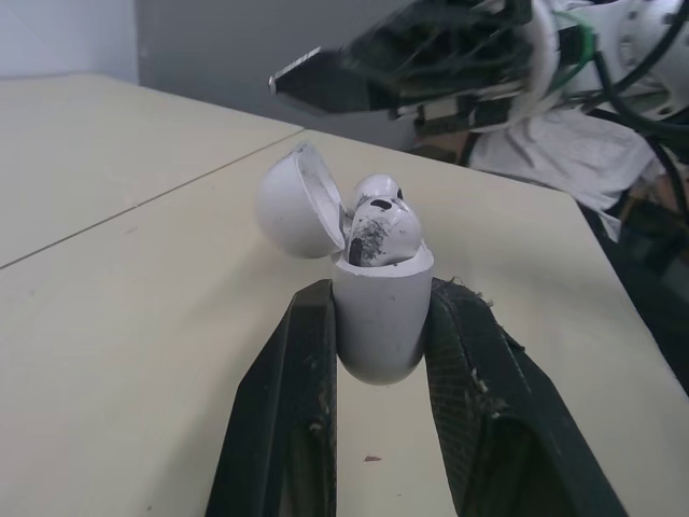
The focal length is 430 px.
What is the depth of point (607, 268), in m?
0.41
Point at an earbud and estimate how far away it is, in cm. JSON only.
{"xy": [385, 228], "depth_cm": 7.9}
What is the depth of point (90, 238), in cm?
28.4
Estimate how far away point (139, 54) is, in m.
0.80
